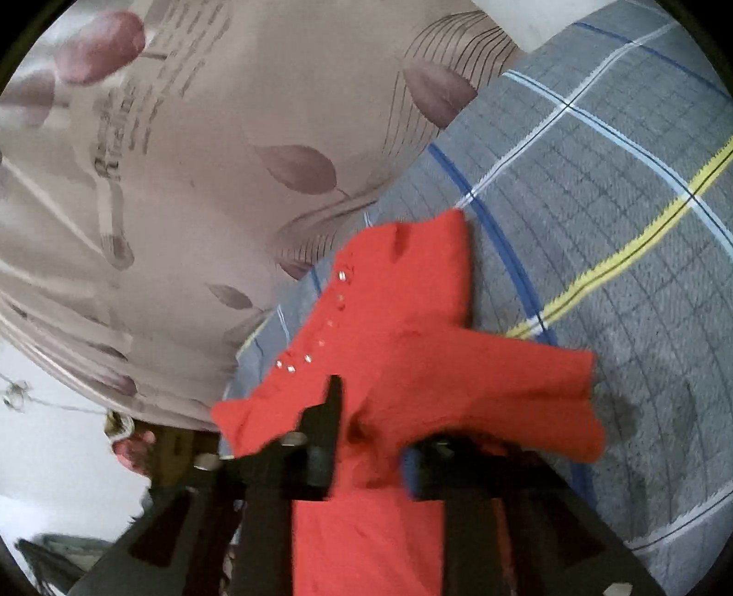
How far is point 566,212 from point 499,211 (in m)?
0.048

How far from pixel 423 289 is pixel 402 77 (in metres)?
0.181

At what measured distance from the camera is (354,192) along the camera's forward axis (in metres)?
0.288

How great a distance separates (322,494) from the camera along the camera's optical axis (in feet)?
0.215

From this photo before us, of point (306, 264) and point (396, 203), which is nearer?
point (396, 203)

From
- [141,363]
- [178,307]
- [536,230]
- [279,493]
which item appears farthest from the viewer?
[141,363]

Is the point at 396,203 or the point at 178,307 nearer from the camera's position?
the point at 396,203

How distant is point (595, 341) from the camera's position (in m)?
0.088

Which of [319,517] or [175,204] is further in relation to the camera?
[175,204]

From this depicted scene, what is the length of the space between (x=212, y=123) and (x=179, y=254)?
22.4 cm

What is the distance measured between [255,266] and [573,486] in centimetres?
41.1

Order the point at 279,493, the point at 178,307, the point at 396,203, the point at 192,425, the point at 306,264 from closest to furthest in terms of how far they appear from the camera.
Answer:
1. the point at 279,493
2. the point at 396,203
3. the point at 306,264
4. the point at 178,307
5. the point at 192,425

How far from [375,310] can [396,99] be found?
0.183 meters

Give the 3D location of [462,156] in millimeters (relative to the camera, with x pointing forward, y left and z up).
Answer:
(198, -76, 113)

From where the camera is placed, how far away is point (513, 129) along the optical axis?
0.528ft

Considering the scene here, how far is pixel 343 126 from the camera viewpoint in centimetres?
22.3

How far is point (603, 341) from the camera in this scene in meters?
0.084

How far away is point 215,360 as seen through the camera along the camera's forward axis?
23.75 inches

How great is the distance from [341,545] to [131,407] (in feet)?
3.971

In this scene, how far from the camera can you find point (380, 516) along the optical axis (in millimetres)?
130

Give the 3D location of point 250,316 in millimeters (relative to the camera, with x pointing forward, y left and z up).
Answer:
(494, 214, -33)

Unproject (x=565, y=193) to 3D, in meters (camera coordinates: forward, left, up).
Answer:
(0.121, -0.109, 0.059)

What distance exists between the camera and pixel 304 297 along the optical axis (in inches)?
14.36
